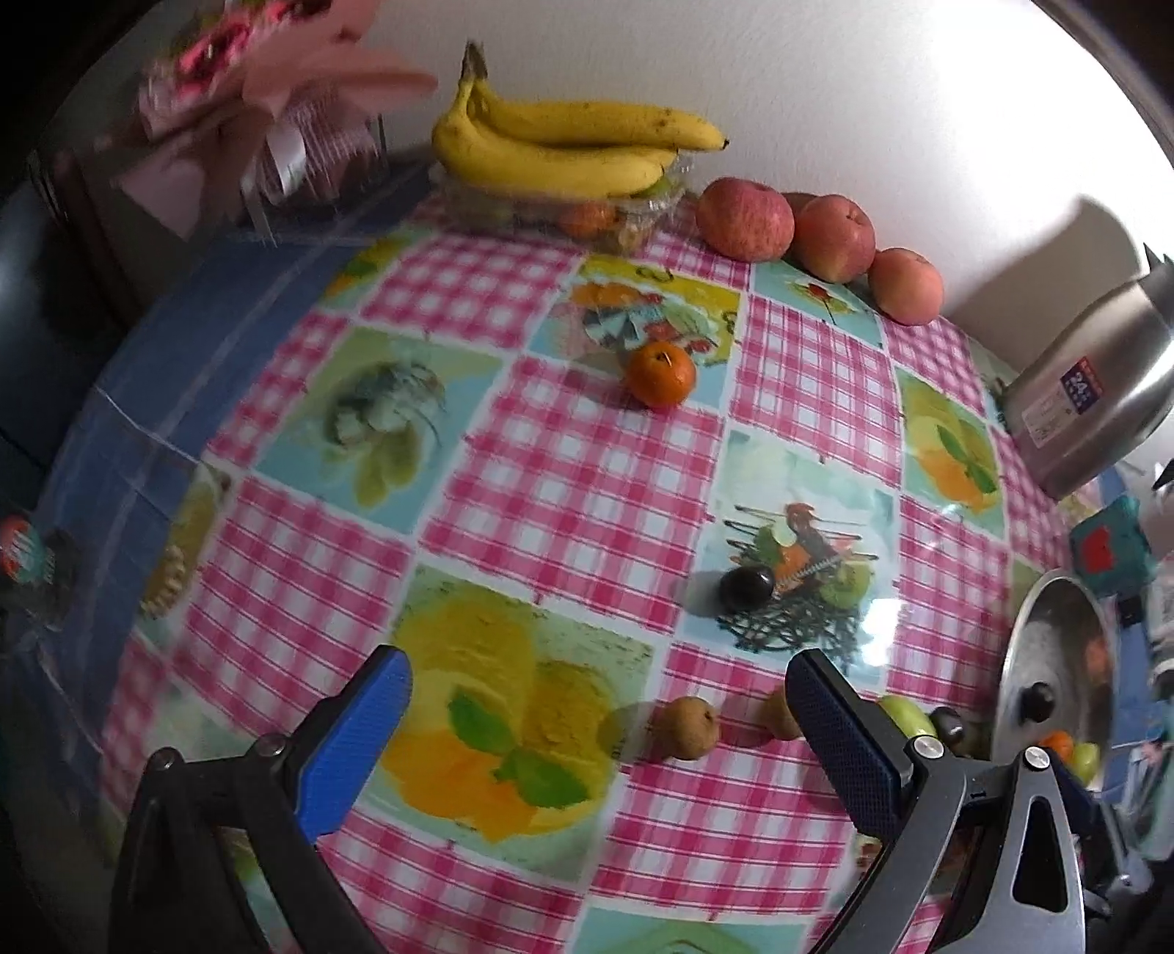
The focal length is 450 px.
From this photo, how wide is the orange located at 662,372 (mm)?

Roughly 36 mm.

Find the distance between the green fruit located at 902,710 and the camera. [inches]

Depth: 6.1 in.

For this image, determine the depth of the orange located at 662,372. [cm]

About 21.6 cm.

